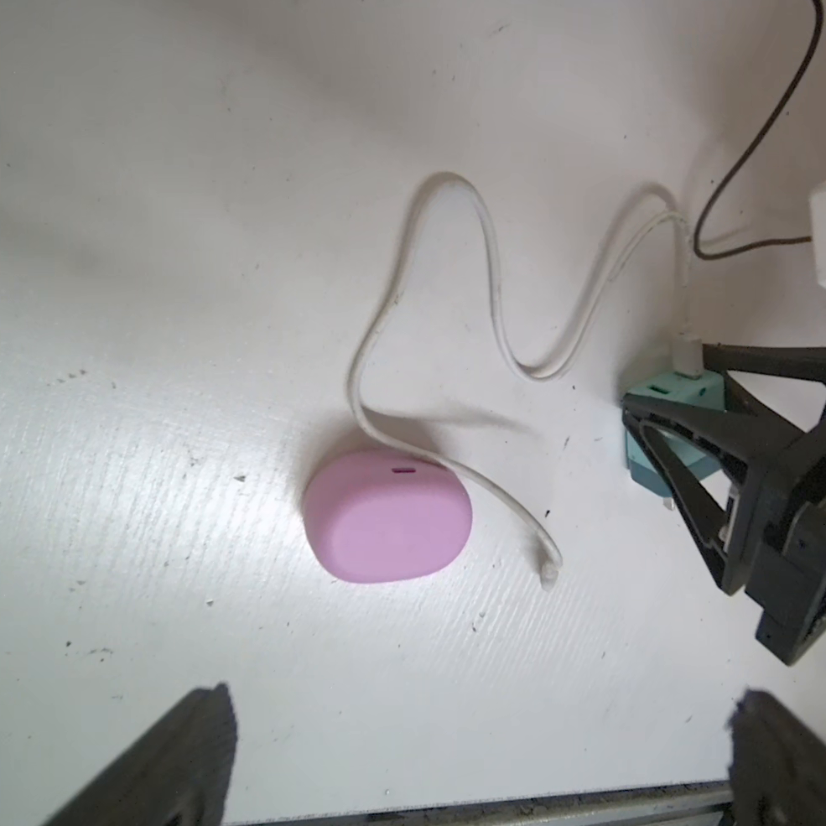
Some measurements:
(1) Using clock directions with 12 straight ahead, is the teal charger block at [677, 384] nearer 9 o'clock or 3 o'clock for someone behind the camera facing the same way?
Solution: 3 o'clock
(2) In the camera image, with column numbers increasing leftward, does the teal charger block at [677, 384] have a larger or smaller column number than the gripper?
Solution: smaller
